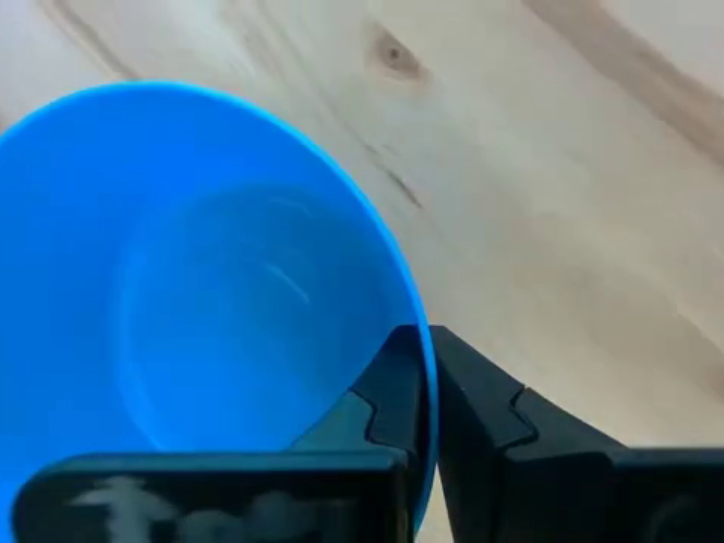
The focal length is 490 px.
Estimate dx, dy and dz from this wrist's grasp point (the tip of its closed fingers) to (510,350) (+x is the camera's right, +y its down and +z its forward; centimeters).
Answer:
(3.1, 0.7, 4.5)

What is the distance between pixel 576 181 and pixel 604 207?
11 millimetres

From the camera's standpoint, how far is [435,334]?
101mm

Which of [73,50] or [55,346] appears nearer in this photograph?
[55,346]

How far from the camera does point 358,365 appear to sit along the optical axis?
0.439 ft

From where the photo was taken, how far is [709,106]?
0.415 ft

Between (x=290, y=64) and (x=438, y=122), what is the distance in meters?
0.056

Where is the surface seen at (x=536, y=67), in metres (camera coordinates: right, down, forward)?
(0.051, -0.060, 0.141)

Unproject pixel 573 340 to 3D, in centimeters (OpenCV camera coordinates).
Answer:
(6.4, 2.1, 14.6)

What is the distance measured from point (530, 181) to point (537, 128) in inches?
0.61

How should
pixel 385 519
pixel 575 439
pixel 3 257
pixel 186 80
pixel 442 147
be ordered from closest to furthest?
pixel 385 519
pixel 575 439
pixel 3 257
pixel 442 147
pixel 186 80

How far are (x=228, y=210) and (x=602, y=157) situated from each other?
0.349 feet

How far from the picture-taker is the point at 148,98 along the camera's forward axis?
0.325 feet

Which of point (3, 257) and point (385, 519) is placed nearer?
point (385, 519)

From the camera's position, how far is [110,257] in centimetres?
13.9

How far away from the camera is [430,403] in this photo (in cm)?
8.8

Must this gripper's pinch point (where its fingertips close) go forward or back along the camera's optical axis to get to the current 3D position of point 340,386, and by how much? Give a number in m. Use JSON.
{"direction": "forward", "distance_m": 0.028}

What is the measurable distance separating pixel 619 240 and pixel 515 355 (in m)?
0.046

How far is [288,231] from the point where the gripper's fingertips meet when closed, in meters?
0.052

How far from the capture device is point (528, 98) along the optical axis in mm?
142

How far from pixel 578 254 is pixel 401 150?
0.063 meters

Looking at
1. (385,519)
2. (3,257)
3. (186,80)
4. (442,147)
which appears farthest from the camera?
(186,80)

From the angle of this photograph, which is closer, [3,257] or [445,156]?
[3,257]

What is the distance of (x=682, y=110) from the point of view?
0.423ft

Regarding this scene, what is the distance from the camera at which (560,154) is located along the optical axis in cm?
14.1

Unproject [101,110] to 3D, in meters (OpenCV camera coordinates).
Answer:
(-0.053, -0.033, 0.103)

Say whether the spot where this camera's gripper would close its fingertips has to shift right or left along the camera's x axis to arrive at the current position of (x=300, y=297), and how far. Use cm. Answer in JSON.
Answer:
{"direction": "left", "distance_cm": 3.2}
